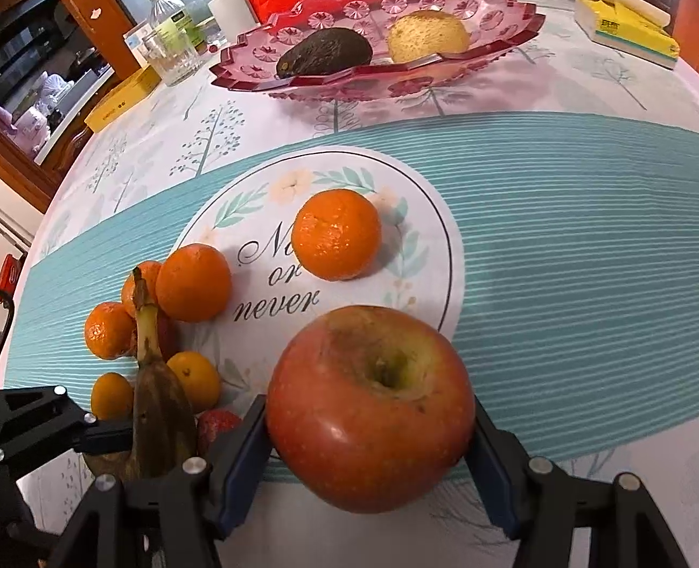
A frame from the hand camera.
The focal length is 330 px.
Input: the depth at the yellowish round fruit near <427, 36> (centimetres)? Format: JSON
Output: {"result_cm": 18.9}
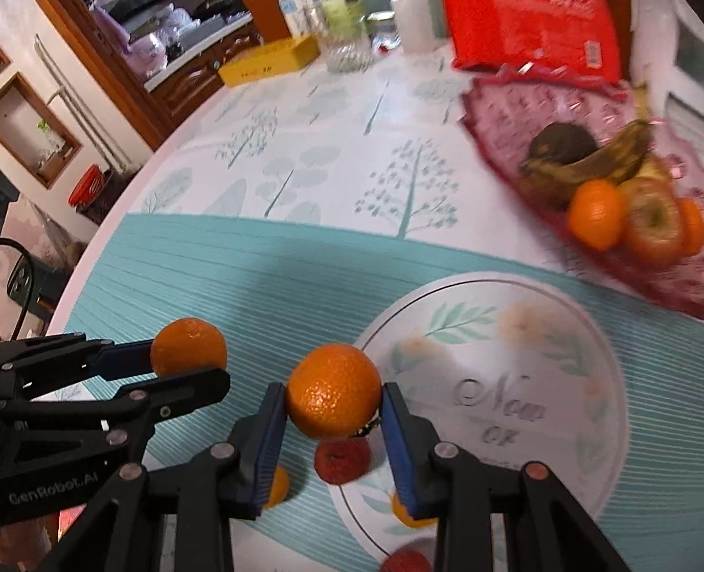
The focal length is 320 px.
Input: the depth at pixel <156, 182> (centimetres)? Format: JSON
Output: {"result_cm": 38.9}
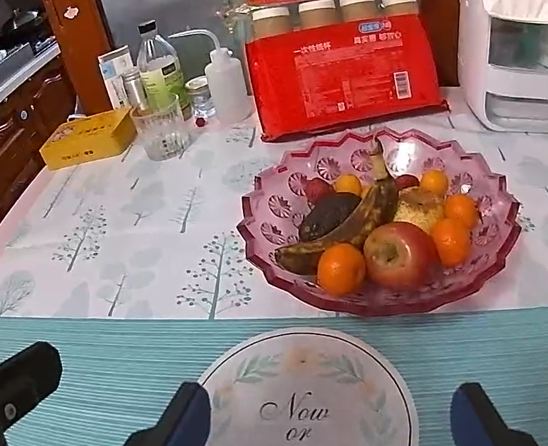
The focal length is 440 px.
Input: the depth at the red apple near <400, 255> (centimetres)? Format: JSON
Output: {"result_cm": 36.0}
